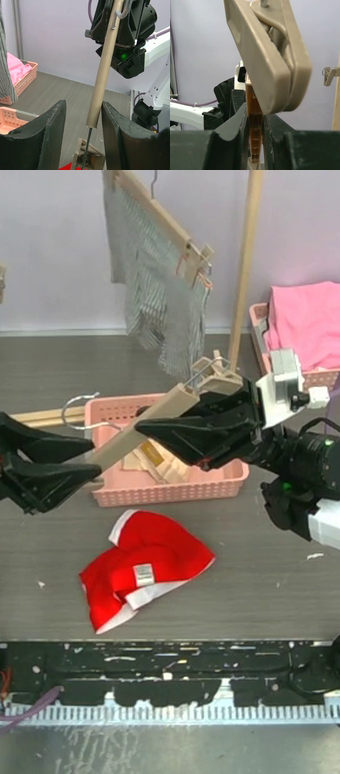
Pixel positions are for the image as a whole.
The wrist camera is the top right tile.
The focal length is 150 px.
(1) Side offset from my fingertips to the closed clip at [269, 56]?
Solution: right 0.7 centimeters
(2) Is the ribbed bar at [254, 120] less than 8 centimeters away from the gripper tips or not?
Solution: yes
